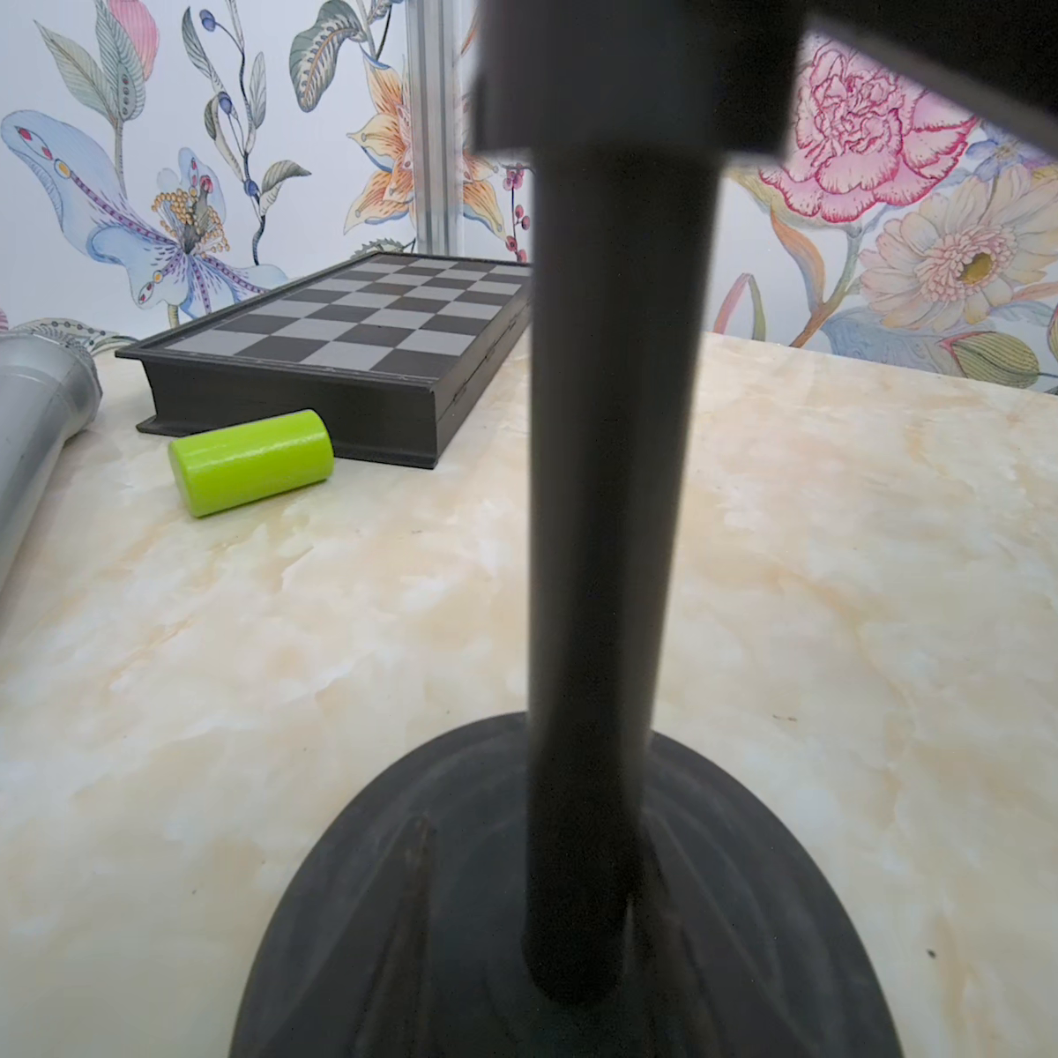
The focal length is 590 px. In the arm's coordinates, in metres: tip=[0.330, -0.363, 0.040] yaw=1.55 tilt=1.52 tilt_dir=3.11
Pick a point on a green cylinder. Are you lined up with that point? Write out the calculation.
Green cylinder: pixel (235, 465)
Spot straight below the gripper: (527, 980)
Gap right in the image ≈ -0.116 m
Gap up in the image ≈ 0.154 m
Image right, in the arm's axes = (cos(yaw), sin(yaw)) = (cos(1.55), sin(1.55)) = (0.021, 1.000)
Image up, in the arm's axes = (-sin(yaw), cos(yaw)) = (-1.000, 0.021)
Move = gap right × image right + gap up × image up = -0.116 × (0.021, 1.000) + 0.154 × (-1.000, 0.021) = (-0.156, -0.113) m
New position = tip + move = (0.330, -0.363) + (-0.156, -0.113) = (0.174, -0.476) m
Length of the move = √((-0.156)² + (-0.113)²) = 0.193 m
Lined up (within 0.02 m)? 0.193 ≥ 0.02, so no
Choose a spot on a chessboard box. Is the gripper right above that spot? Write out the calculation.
Chessboard box: pixel (376, 368)
Spot straight below the gripper: (527, 980)
Gap right in the image ≈ -0.075 m
Gap up in the image ≈ 0.219 m
Image right, in the arm's axes = (cos(yaw), sin(yaw)) = (cos(1.55), sin(1.55)) = (0.021, 1.000)
Image up, in the arm's axes = (-sin(yaw), cos(yaw)) = (-1.000, 0.021)
Move = gap right × image right + gap up × image up = -0.075 × (0.021, 1.000) + 0.219 × (-1.000, 0.021) = (-0.221, -0.070) m
New position = tip + move = (0.330, -0.363) + (-0.221, -0.070) = (0.109, -0.433) m
Length of the move = √((-0.221)² + (-0.070)²) = 0.232 m
Lined up (within 0.02 m)? 0.232 ≥ 0.02, so no
